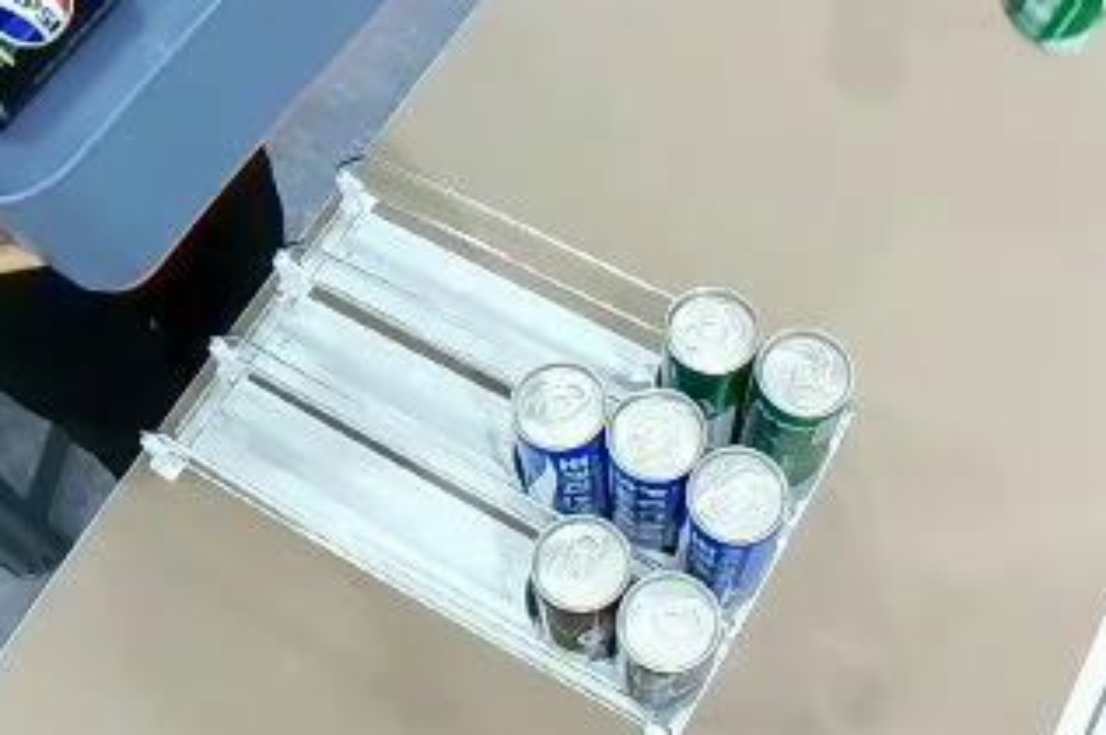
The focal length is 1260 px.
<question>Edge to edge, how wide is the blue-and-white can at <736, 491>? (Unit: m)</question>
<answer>Just about 0.047 m.</answer>
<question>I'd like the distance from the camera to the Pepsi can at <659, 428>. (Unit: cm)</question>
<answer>Around 63.5 cm.</answer>
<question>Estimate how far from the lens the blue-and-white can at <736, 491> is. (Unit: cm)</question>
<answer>Roughly 61.7 cm from the viewpoint.</answer>
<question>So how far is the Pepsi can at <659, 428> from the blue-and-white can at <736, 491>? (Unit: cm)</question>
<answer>Around 5.1 cm.</answer>
